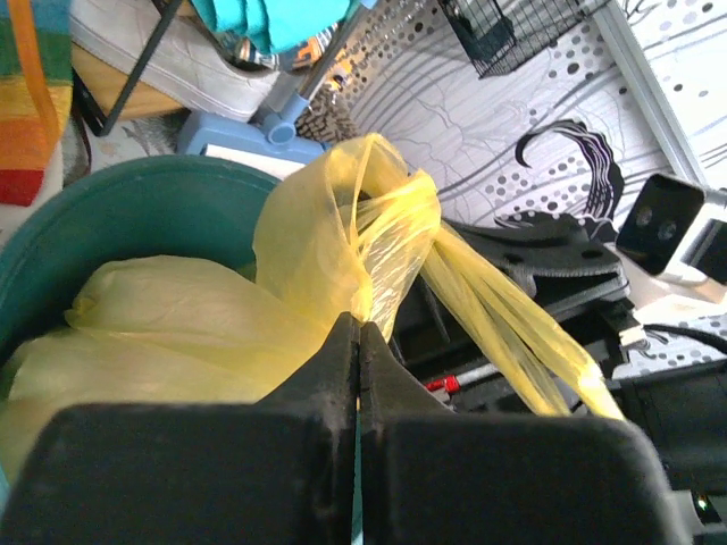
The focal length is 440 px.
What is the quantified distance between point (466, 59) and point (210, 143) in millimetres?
443

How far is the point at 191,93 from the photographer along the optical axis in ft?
1.779

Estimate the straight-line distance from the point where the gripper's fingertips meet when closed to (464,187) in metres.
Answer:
0.717

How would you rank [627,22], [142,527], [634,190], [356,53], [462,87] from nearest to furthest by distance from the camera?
[142,527] < [627,22] < [634,190] < [462,87] < [356,53]

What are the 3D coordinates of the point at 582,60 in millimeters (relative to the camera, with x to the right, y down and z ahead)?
(319, -319, 635)

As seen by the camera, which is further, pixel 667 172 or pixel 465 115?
pixel 465 115

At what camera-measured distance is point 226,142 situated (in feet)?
1.877

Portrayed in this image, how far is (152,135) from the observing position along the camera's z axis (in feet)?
1.840

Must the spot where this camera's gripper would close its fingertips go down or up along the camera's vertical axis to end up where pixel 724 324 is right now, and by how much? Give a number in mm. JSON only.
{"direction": "down", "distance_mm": 51}

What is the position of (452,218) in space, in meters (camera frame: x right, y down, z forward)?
(0.172, -0.118, 0.852)

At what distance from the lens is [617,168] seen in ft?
2.177

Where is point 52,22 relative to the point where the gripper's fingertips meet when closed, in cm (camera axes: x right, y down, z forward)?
(-31.4, -27.7, 29.3)

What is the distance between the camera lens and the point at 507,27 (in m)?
0.583

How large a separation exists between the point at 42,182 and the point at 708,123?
79.1 centimetres

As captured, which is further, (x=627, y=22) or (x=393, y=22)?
(x=393, y=22)

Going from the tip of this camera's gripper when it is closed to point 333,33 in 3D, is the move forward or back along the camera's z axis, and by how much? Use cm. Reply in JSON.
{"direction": "forward", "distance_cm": 36.3}

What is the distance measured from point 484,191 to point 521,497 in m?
0.812

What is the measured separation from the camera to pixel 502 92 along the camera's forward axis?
2.343 feet

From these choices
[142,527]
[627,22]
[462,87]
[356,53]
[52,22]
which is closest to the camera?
[142,527]

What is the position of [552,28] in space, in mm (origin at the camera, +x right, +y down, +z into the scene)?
(269, -356, 619)

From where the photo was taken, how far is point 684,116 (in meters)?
0.593

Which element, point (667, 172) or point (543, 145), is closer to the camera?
point (667, 172)

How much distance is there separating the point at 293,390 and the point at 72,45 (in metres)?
0.574

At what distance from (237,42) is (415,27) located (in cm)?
43.7

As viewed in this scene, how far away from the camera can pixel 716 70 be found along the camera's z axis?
559 mm

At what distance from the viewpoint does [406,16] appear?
0.752 metres

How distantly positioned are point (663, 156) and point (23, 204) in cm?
78.0
